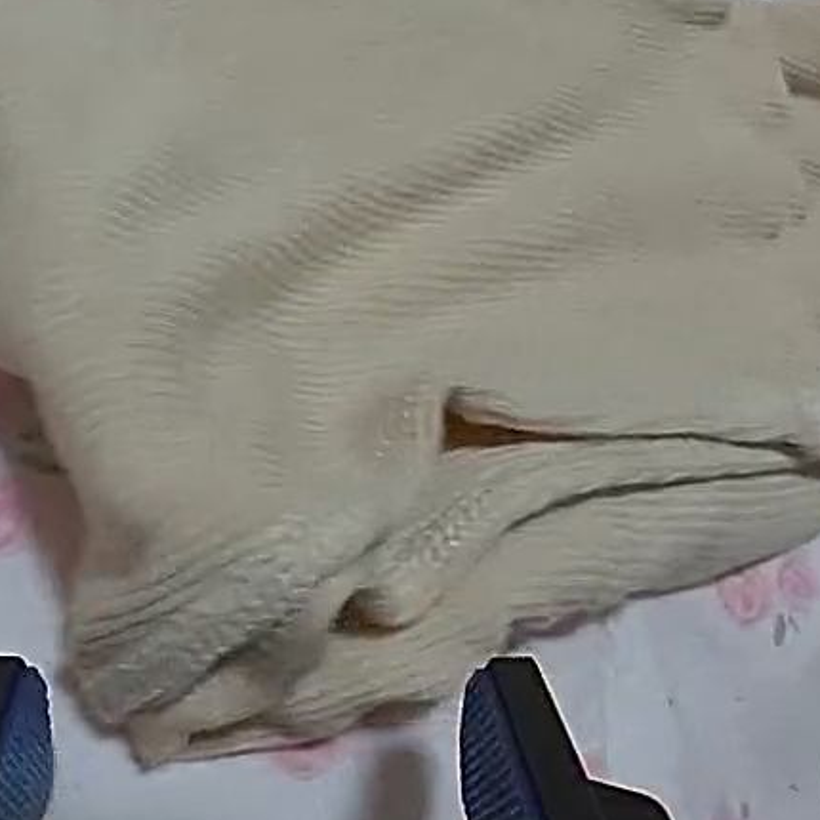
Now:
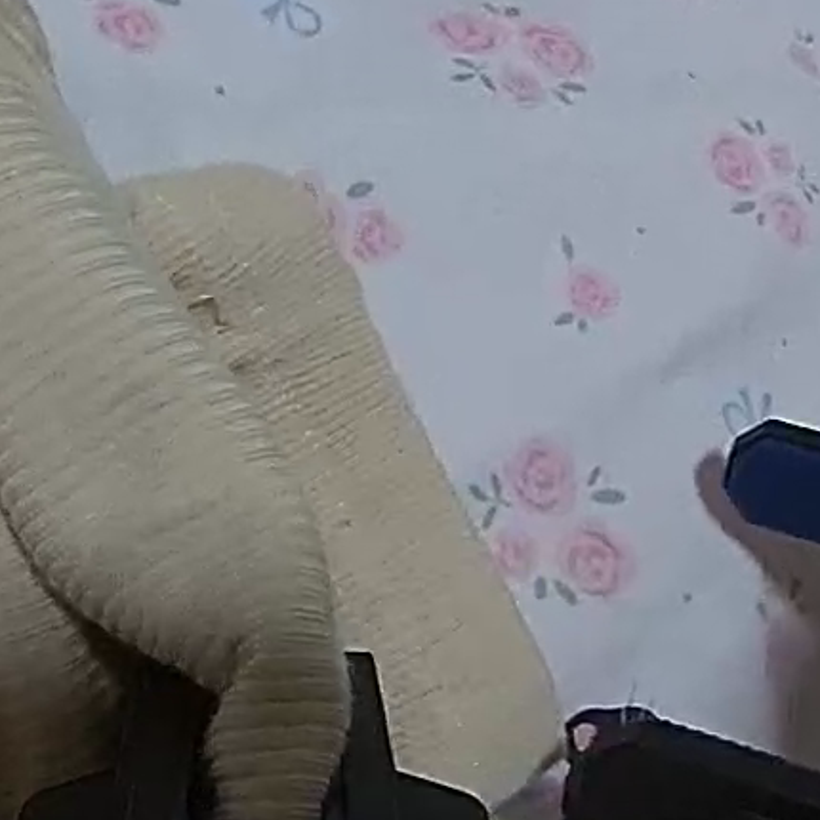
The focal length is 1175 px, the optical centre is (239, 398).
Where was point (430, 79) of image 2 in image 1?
out of view
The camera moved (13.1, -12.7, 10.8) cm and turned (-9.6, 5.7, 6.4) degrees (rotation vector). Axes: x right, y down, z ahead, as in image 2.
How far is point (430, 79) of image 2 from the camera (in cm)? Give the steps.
Match in image 1: out of view, so can't triangulate
Depth by eye ≈ 20.5 cm
